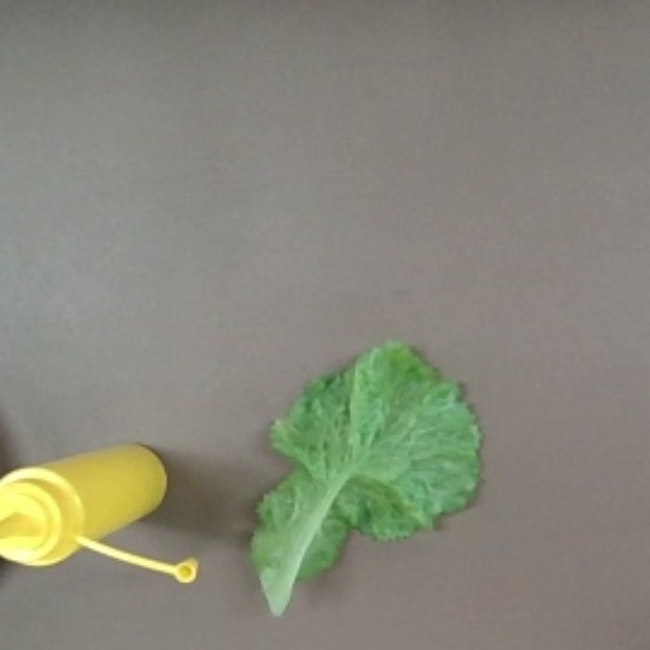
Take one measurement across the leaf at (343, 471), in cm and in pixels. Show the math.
True size: about 14.3 cm
Edges: (260, 518), (464, 404)
Size in the image = sqrt((464 - 260)^2 + (518 - 404)^2) = 234 px
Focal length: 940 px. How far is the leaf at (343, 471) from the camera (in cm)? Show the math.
Depth = focal length * true size / size in the image = 940 * 14.3 / 234 = 57.4 cm
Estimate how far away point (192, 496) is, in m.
0.584
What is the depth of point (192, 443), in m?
0.580
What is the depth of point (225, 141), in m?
0.559
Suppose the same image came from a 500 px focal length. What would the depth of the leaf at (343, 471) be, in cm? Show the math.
Depth = focal length * true size / size in the image = 500 * 14.3 / 234 = 30.6 cm
